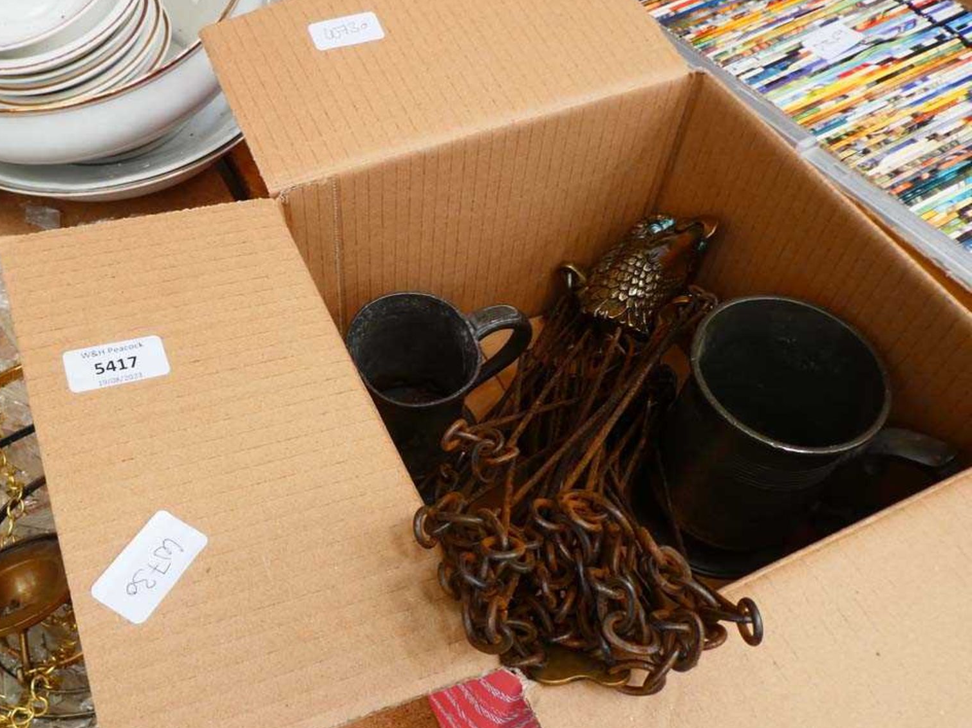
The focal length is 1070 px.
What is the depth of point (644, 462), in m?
0.792
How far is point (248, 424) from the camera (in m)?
0.589
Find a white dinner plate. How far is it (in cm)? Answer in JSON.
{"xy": [120, 173], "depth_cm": 96.1}
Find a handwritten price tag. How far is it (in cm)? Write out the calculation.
Position in the image: (149, 566)
Edge pixels: (111, 608), (187, 526)
Apparent span = √((187 - 111)² + (608 - 526)²) = 112 px
True span ≈ 5.7 cm
Distance = focal length · true span / apparent span = 1070 · 5.7 / 112 = 54.5 cm
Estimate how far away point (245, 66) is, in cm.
74.5
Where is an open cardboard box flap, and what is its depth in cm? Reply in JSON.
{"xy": [230, 478], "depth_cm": 57.2}
